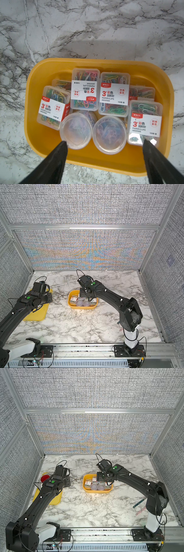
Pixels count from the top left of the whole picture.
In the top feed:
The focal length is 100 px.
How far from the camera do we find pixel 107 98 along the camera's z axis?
0.175m

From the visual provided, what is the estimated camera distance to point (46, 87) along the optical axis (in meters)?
0.208

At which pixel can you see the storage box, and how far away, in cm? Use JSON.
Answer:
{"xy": [105, 165], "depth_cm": 16.8}

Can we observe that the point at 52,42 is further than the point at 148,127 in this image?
Yes

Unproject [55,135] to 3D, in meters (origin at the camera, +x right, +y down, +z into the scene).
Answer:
(-0.073, 0.084, 0.228)

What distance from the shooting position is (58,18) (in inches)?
10.18

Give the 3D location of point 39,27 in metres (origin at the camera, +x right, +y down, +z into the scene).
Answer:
(-0.128, -0.150, 0.273)

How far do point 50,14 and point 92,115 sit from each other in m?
0.250

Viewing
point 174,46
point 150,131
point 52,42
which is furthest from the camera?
point 52,42

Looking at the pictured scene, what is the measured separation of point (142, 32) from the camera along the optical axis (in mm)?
205

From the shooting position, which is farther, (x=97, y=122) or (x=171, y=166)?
(x=97, y=122)

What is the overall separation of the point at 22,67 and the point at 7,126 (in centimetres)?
15.1

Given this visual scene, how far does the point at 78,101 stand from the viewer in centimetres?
19.0

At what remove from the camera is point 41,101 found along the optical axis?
0.208 metres

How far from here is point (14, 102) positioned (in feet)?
0.971

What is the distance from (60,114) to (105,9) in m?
0.231

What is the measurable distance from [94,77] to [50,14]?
203mm

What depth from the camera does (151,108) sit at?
0.515ft
